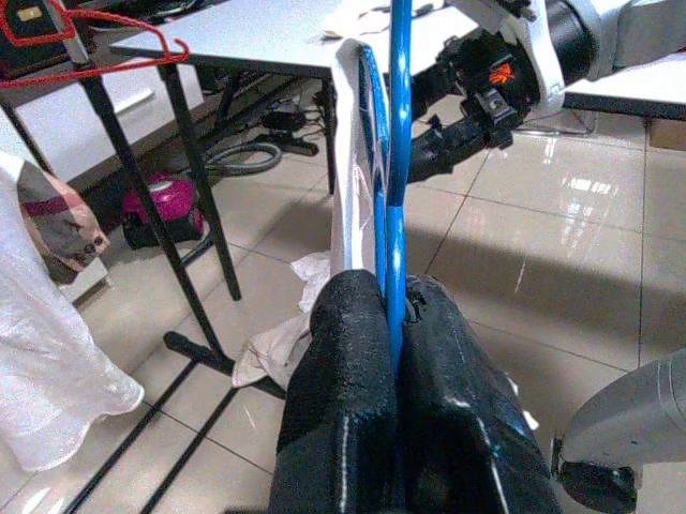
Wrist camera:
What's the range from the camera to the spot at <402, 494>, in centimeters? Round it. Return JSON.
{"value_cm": 6}
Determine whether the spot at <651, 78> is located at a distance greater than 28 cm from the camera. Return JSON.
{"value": true}
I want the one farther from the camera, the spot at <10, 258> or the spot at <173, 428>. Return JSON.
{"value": "spot at <173, 428>"}
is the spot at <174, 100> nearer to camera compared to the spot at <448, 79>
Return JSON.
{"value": false}
